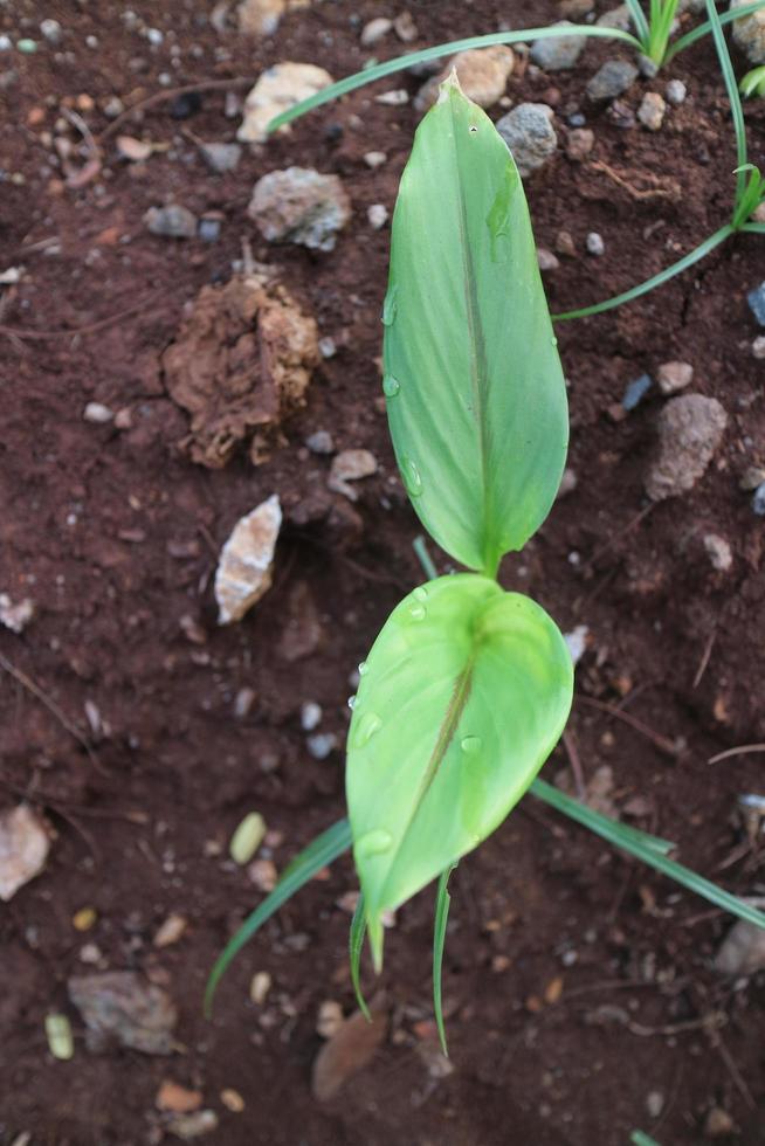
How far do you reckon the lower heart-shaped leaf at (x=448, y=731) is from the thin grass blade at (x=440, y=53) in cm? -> about 17.1 centimeters
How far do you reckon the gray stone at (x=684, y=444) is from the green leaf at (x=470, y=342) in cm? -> about 7.7 centimeters
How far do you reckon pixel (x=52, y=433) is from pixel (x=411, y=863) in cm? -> about 18.1 centimeters
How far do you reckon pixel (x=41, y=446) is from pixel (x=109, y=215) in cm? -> about 6.9 centimeters
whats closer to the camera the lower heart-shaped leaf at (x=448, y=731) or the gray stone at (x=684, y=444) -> the lower heart-shaped leaf
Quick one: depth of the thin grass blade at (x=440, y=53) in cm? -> about 32.0 centimeters
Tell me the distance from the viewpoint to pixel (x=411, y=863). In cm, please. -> about 23.3 centimeters
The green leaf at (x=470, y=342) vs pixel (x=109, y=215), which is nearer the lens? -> the green leaf at (x=470, y=342)
